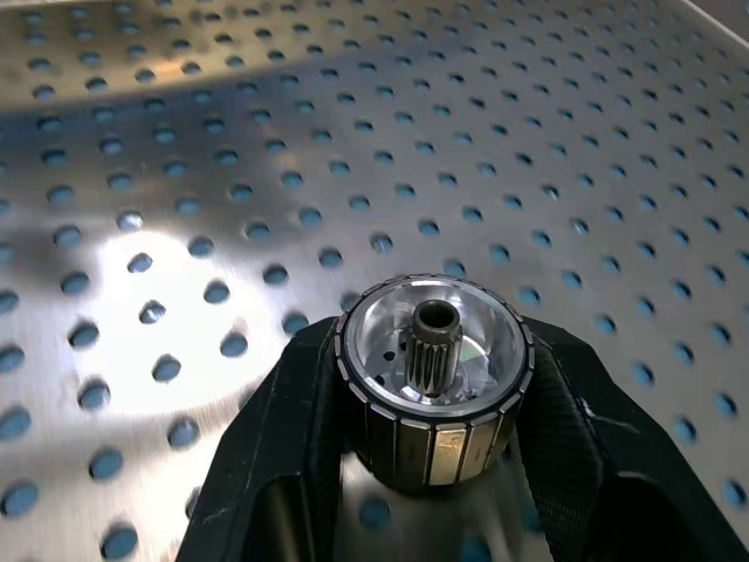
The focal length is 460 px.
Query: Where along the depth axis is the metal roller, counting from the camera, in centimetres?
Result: about 7.8 centimeters
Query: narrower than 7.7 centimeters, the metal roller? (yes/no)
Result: yes
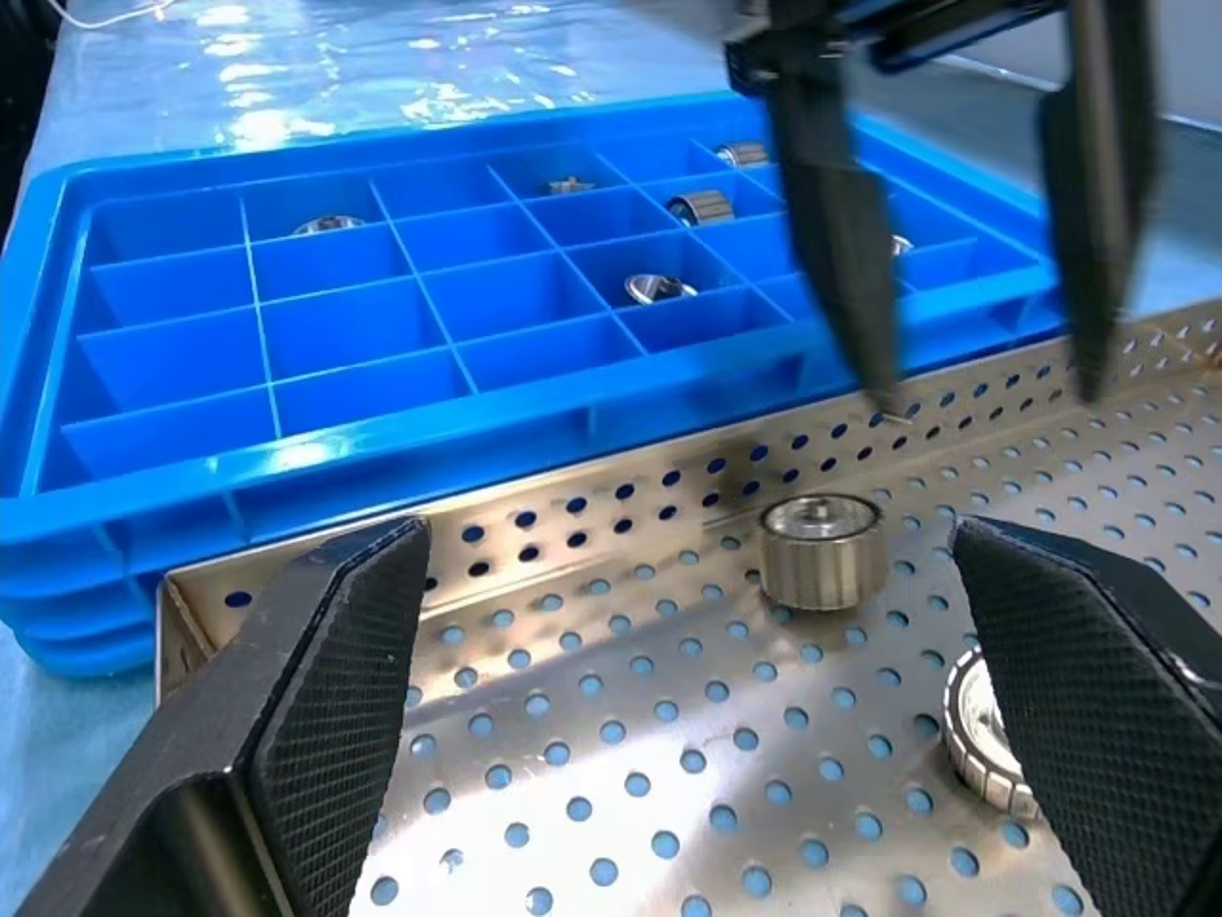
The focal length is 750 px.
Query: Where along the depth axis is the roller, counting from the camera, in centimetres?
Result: about 19.8 centimeters
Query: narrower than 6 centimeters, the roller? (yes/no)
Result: yes
